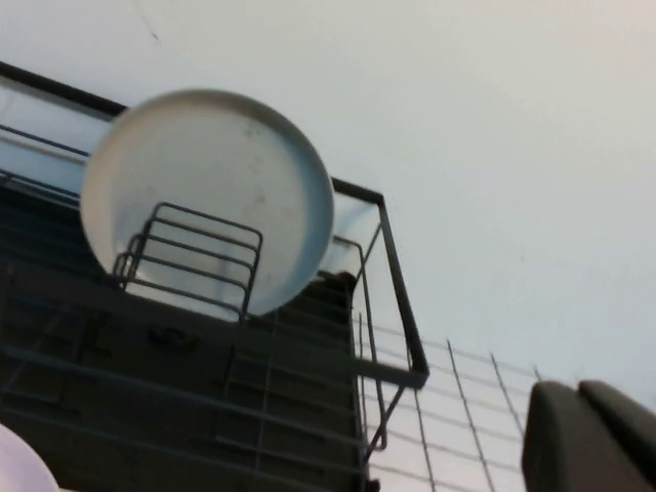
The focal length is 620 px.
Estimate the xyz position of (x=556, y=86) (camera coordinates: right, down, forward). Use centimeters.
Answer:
(17.6, -12.5, 46.6)

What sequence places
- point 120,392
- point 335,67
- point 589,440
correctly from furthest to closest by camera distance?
point 335,67, point 120,392, point 589,440

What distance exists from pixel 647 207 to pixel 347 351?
0.27 metres

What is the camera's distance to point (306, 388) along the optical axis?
40.8 cm

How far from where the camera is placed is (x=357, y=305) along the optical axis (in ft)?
1.70

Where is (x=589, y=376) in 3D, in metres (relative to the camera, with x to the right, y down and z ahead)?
(0.240, 0.110, 0.555)

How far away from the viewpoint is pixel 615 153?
48.1 centimetres

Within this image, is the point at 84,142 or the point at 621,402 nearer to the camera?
the point at 621,402

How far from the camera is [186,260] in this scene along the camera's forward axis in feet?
1.45

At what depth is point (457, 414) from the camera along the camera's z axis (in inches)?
17.68

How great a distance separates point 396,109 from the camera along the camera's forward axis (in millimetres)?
480

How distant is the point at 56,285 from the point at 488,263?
1.150ft

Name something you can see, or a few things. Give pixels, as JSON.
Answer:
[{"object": "rack", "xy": [206, 390]}]

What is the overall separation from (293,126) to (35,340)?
0.695 feet

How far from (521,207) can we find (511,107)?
8.1 cm

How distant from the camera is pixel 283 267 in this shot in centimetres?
44.1

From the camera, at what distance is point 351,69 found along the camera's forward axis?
47.2cm

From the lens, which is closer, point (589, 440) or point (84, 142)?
point (589, 440)
